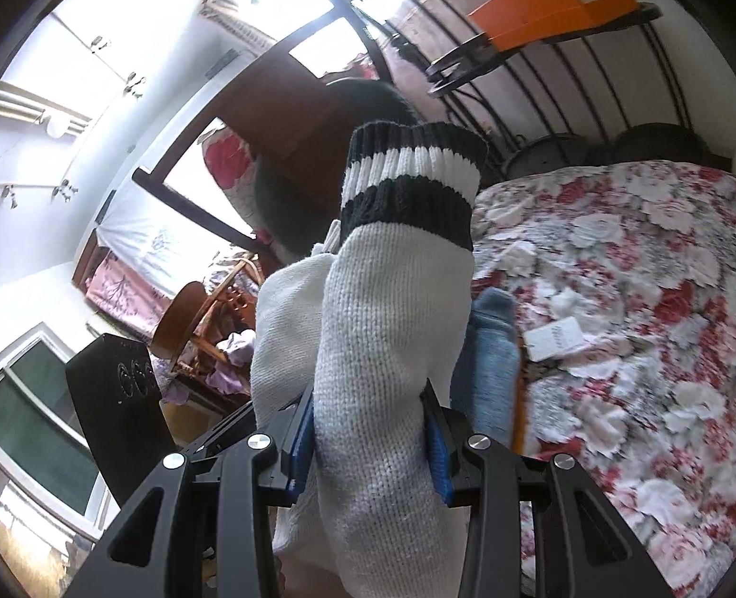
Tell me how far into the scene the folded blue-grey garment near x=492, y=365 sits, measured from the camera.
A) 31.2 cm
B) 20.3 cm
Answer: A
Tell me how far into the scene the surface at x=474, y=87 sits, measured from the camera.
A) 51.0 cm
B) 81.2 cm
Answer: B
Tell me how far into the scene the white sweater near x=392, y=332 sits, measured from the camera.
A) 22.4 cm
B) 5.2 cm
C) 46.4 cm
D) 10.8 cm
Answer: D
Tell me how far into the scene the white paper tag near x=556, y=341 sits, measured from the camera.
A) 35.5 cm
B) 24.1 cm
Answer: A
Tell me how far into the scene the surface at x=391, y=226 sits, measured from the camera.
A) 12.4 cm
B) 7.0 cm
Answer: A
Tell me how far into the scene the surface at x=545, y=118 sits, measured from the camera.
A) 26.2 cm
B) 57.6 cm
C) 11.9 cm
D) 5.4 cm
Answer: B
Find the depth of the surface at x=597, y=254.
A) 35.0 cm
B) 18.4 cm
Answer: A
